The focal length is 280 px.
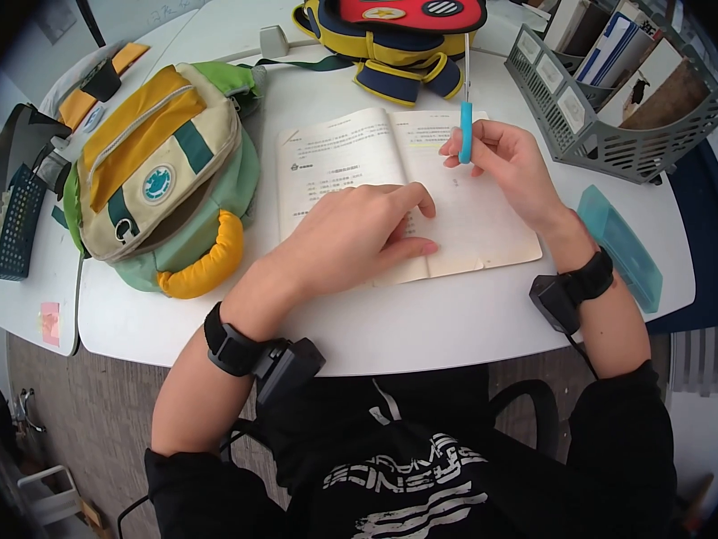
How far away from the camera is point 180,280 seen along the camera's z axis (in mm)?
218

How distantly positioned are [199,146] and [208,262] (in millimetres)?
118

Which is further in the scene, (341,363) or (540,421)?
(540,421)

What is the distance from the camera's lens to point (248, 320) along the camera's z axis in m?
0.187

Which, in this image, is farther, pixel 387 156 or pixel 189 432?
pixel 387 156

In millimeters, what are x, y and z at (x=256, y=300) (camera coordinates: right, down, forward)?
(-74, 22, 190)

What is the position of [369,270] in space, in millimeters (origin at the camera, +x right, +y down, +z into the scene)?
(8, 1, 210)

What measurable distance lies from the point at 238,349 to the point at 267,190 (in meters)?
0.178

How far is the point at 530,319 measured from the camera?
241 millimetres

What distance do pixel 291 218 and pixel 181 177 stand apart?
12.6 centimetres

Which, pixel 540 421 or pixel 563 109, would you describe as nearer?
pixel 563 109

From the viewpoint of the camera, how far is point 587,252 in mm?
191

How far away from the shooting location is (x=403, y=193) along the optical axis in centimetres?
20.8

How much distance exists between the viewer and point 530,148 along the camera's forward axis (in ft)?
0.614

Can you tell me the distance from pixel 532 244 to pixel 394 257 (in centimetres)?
15.8

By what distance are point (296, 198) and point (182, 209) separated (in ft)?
0.404

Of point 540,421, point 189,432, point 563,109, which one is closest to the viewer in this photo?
point 189,432

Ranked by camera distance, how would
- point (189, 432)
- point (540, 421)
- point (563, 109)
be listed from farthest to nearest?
point (540, 421)
point (563, 109)
point (189, 432)

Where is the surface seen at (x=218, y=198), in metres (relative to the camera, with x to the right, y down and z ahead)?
(-0.131, -0.066, 0.226)

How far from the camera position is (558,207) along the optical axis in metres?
0.196

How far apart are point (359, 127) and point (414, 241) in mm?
158

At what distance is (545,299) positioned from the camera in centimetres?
21.4

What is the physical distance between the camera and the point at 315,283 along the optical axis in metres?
0.195
